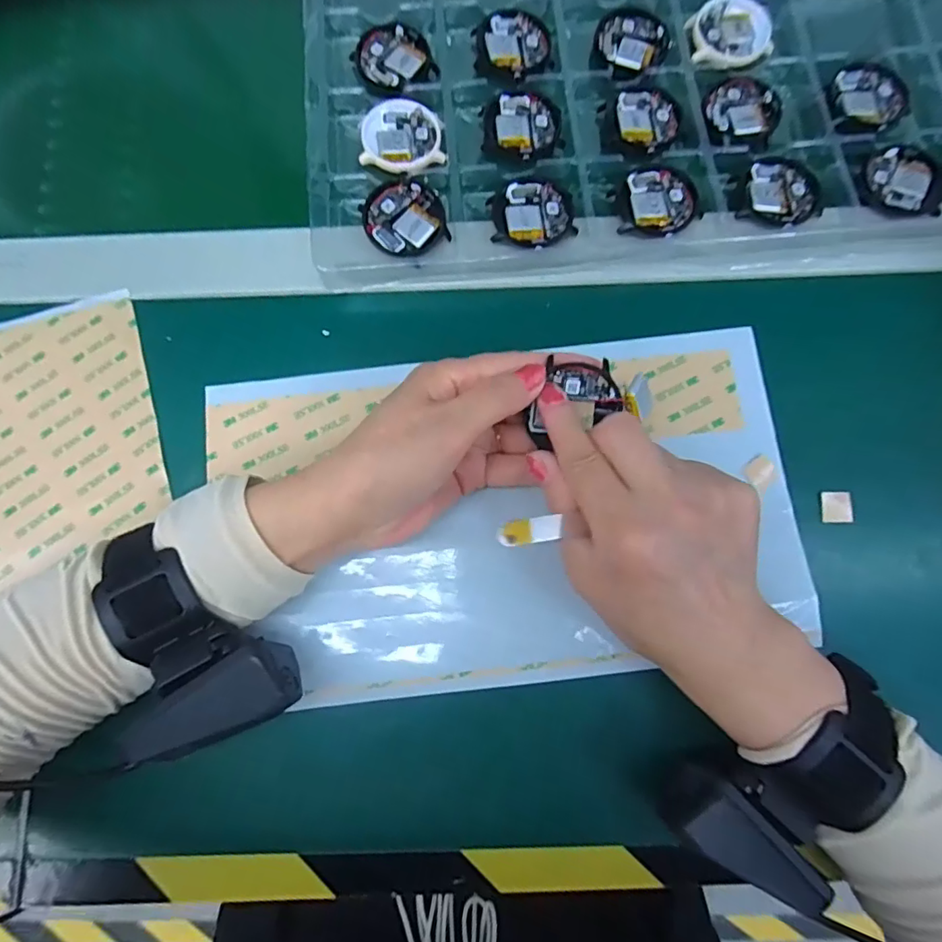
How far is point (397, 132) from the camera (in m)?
0.311
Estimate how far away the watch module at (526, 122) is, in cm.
31.5
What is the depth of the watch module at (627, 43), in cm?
32.7
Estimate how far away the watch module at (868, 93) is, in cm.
31.4
